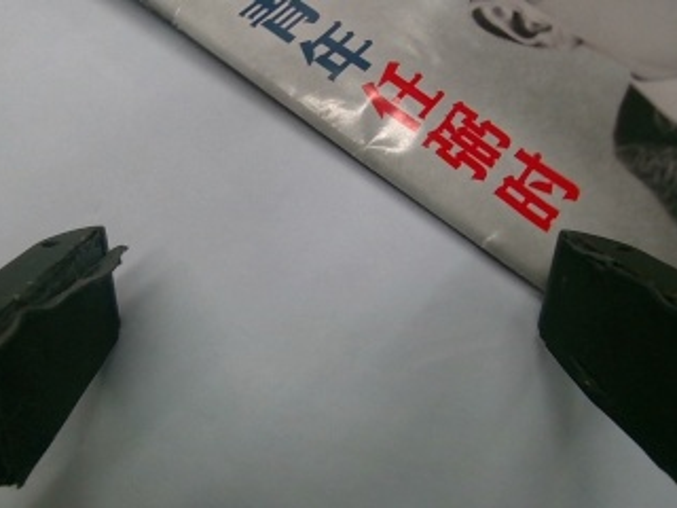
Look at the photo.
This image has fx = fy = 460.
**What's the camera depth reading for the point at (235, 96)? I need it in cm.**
around 11.9 cm

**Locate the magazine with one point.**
(445, 128)

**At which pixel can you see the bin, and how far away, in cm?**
I'd need a view that shows the bin, and this one doesn't.

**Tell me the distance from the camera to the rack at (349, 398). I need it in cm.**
I don't see a rack.

